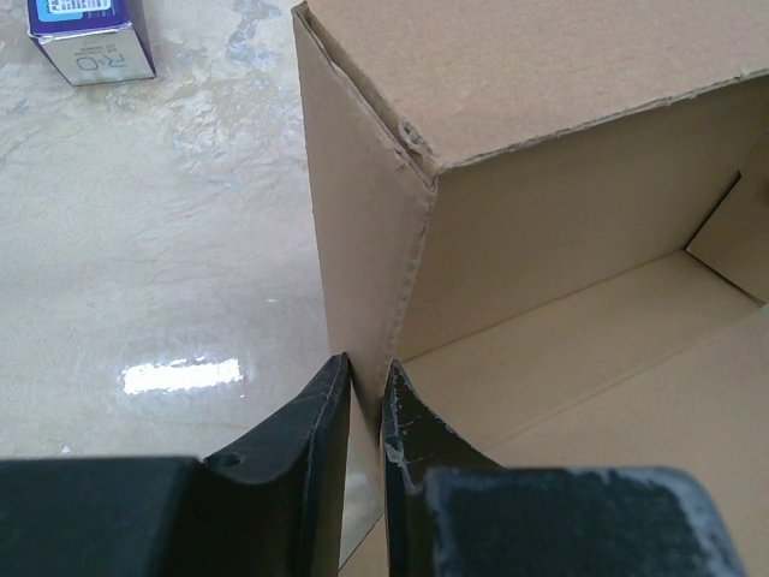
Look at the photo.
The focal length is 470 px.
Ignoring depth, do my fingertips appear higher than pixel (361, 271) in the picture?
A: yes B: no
B
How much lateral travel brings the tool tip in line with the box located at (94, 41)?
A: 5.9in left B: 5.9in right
A
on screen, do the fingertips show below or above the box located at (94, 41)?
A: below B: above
A
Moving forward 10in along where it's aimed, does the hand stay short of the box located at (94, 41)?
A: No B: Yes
A
